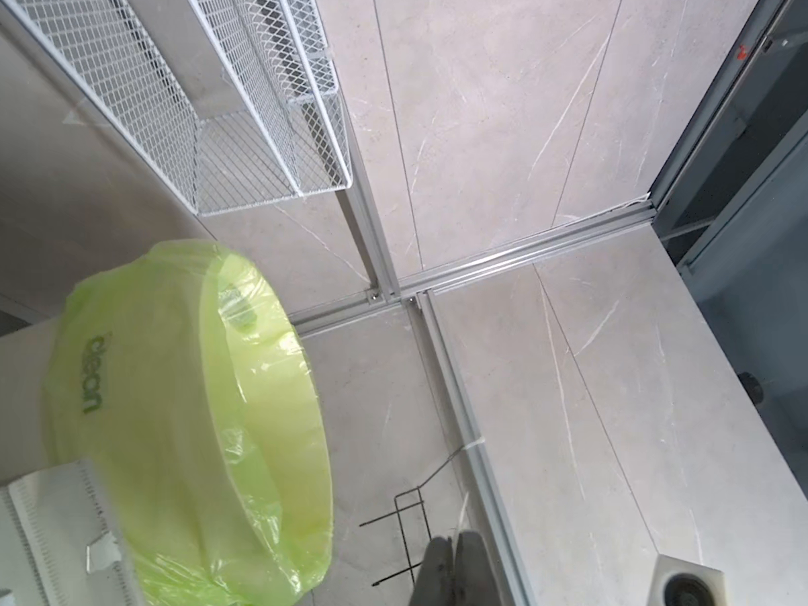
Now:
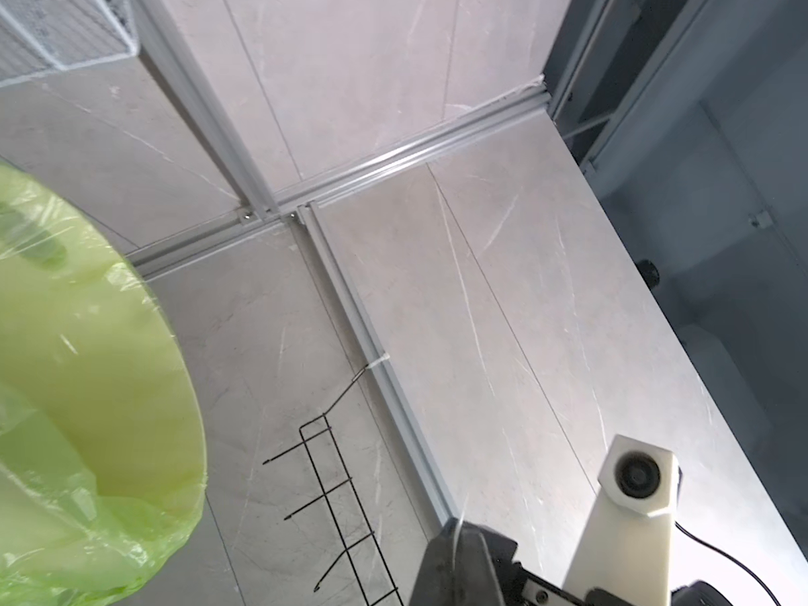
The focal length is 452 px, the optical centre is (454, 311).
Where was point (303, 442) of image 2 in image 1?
[397, 511]
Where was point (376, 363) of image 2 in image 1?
[471, 446]
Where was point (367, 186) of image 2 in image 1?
[478, 279]
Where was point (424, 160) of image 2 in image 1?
[531, 261]
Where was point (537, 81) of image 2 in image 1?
[643, 198]
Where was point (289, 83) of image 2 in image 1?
[431, 195]
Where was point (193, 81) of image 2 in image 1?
[363, 194]
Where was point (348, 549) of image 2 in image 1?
out of view
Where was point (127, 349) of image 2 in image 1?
[281, 403]
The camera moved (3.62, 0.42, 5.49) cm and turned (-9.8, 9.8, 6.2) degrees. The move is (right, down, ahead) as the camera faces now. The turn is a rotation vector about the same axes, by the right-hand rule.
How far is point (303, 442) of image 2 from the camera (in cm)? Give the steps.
Match in image 1: (397, 511)
Lens distortion: small, but non-square pixels can throw off triangulation
Estimated depth ≈ 67.0 cm
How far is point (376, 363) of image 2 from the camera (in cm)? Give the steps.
Match in image 1: (471, 446)
Lens distortion: small
With the camera's turn undone = (471, 446) rotated by (9.8, -9.8, -6.2) degrees = (404, 367)
Disparity in x = 404 − 376 = 28 px
Pixels from centre = 404 − 454 = -50 px
Depth = (focal length × move right − pixels from centre × move ahead) ÷ disparity = (452 × 3.62 − (-50) × 5.49) ÷ 28 = (1636.24 − (-274.5)) ÷ 28 = 1910.74 ÷ 28 = 68.2 cm
